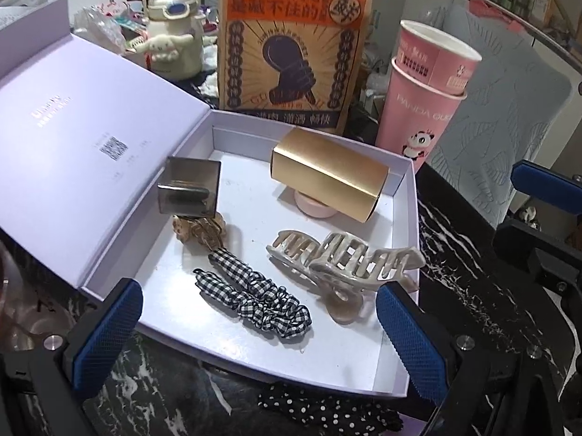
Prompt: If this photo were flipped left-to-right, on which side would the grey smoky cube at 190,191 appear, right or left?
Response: right

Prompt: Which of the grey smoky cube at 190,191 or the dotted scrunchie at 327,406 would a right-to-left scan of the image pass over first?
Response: the dotted scrunchie

